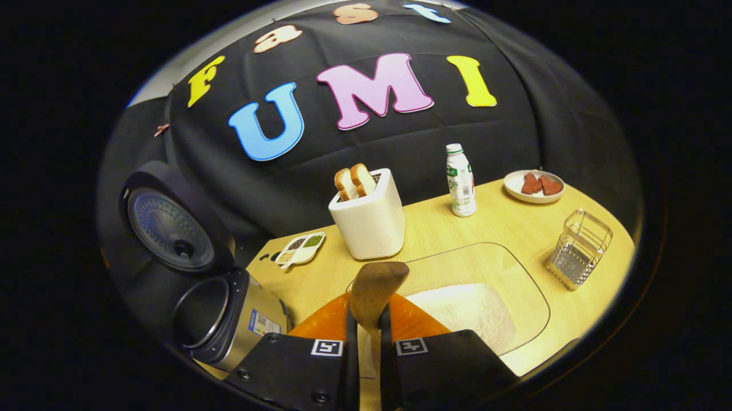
The camera sees the wooden table near (503, 222) at a depth of 36 centimetres.
The distance from the camera to the white toaster near (369, 220) is 36 centimetres.
A straight line from the white toaster near (369, 220) to the wooden table near (503, 222) would be 32 centimetres long.
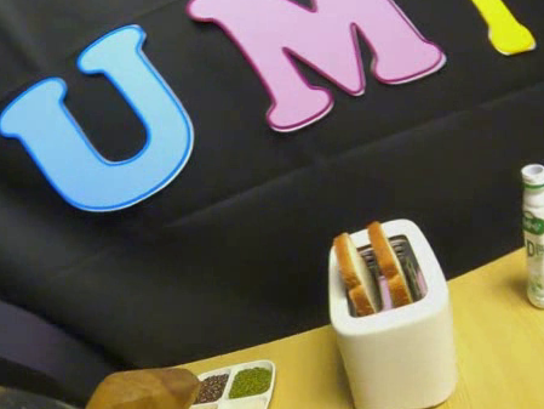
The camera sees point (198, 159) at a depth of 65 centimetres.
The distance from the camera to point (405, 242) is 50 centimetres.
A straight line from point (279, 279) to point (325, 314) would be 13 centimetres long.
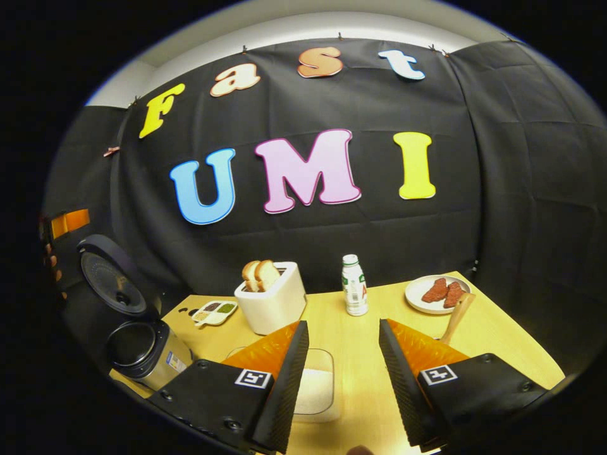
The camera sees point (392, 265) at a depth of 78 centimetres.
The distance from the camera to the wooden spoon near (458, 315) is 23 centimetres.
A straight line from point (429, 94) to the wooden spoon near (458, 315) would be 100 centimetres long.
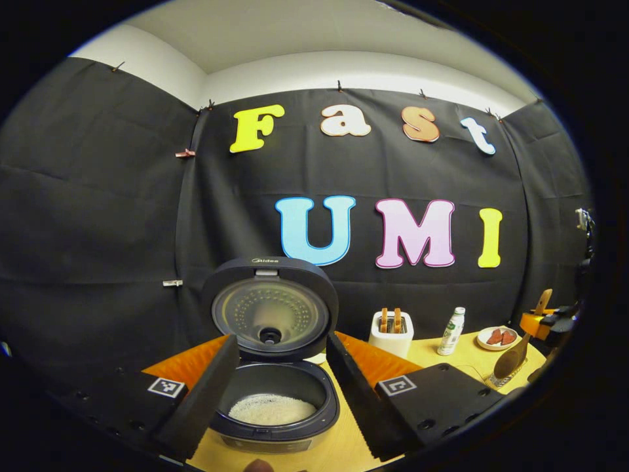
The camera sees point (182, 122) at a depth of 83 centimetres.
The distance from the camera to point (194, 313) is 83 centimetres.
A straight line from point (130, 343) to point (182, 122) would be 129 centimetres long.
